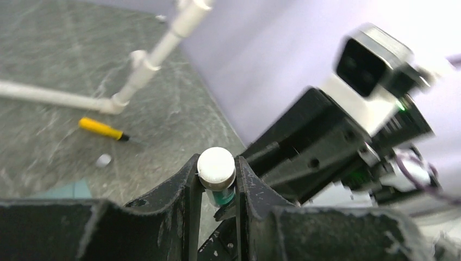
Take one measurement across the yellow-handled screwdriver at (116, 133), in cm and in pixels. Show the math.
True size ≈ 14.1 cm
Edge pixels: (79, 121), (144, 143)
Size in the image = √((144 - 79)² + (143 - 121)²) = 69 px
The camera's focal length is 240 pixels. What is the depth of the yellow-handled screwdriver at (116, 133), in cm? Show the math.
Distance = focal length · true size / size in the image = 240 · 14.1 / 69 = 49.0 cm
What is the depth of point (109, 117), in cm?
52.4
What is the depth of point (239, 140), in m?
0.847
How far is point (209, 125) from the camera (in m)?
0.765
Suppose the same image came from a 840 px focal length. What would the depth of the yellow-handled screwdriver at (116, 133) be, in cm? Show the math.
Distance = focal length · true size / size in the image = 840 · 14.1 / 69 = 171.7 cm
